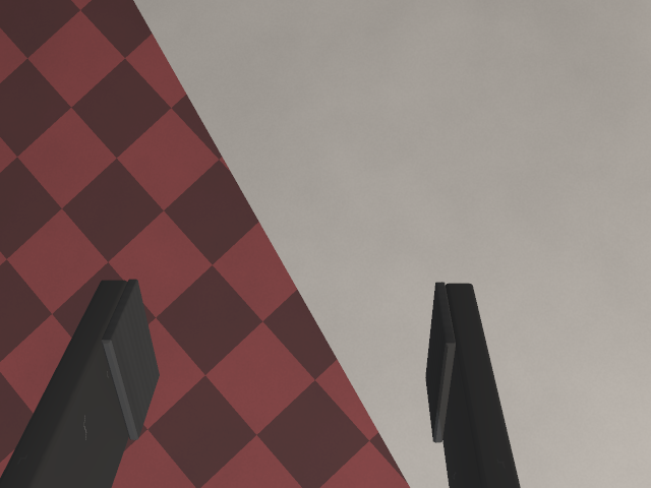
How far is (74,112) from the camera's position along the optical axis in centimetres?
25.3

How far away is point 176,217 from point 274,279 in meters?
0.04

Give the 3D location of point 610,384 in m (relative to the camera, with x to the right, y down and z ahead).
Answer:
(0.095, 0.047, 0.215)

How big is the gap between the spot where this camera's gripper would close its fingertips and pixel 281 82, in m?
0.15

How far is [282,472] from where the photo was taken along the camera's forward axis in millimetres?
225

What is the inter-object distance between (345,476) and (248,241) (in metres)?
0.09

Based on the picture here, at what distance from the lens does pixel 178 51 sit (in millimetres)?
250

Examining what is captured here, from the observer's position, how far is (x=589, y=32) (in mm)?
231

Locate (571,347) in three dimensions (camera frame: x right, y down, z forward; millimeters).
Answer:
(83, 35, 218)

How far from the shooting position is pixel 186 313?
237mm

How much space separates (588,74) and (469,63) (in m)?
0.04

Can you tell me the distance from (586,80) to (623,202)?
1.79 inches

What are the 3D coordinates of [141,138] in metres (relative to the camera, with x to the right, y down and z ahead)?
(-0.069, -0.039, 0.248)

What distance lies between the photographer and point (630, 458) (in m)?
0.21

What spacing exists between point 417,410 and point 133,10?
0.18m

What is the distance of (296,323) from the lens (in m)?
0.23

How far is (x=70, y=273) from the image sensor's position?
24.4 cm

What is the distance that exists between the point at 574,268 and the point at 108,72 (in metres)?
0.19

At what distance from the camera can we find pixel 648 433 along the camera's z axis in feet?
0.69
